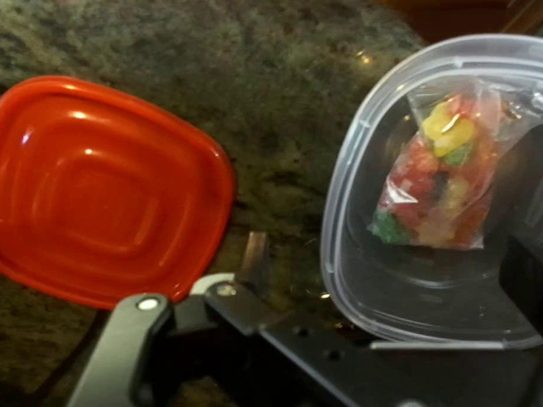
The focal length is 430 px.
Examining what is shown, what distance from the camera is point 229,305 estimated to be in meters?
0.110

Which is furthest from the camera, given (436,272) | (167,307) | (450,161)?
(436,272)

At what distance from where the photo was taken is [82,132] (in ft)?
0.913

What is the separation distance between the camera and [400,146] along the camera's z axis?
0.267 meters

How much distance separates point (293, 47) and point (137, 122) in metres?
0.107

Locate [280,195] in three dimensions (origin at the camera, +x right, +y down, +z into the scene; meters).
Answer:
(0.006, -0.006, 0.306)

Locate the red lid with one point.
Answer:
(102,195)

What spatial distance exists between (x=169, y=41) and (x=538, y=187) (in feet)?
0.819

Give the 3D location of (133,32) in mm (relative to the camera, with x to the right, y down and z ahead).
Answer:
(-83, -103, 269)

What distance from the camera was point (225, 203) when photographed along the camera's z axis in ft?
0.978

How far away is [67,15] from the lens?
267mm

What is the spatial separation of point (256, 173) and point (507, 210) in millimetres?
171

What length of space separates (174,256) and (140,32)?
15.1cm

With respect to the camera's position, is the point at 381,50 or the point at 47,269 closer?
the point at 381,50

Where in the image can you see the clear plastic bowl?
(335,226)

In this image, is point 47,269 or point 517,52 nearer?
point 517,52

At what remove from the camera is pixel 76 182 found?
11.59 inches

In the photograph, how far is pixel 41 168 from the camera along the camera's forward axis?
28.7cm

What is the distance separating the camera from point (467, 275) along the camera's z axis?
0.982ft
